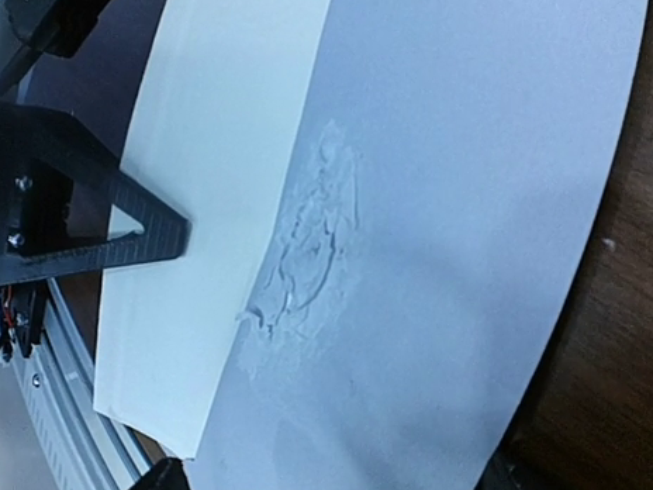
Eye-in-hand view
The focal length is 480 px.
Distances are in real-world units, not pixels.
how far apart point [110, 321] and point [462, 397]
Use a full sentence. Measured point to point, point [110, 321] and point [462, 397] are 5.4 inches apart.
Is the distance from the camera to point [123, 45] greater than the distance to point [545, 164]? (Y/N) Y
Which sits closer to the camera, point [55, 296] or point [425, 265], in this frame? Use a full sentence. Depth-wise, of point [55, 296] and point [425, 265], the nearer is point [425, 265].
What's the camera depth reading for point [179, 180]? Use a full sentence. The camera sees point [179, 180] at a depth of 6.5 inches.
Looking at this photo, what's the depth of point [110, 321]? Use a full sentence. The camera is separated from point [110, 321] by 6.9 inches.
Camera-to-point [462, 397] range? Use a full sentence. The z-distance from the camera to point [462, 397] is 3.9 inches.
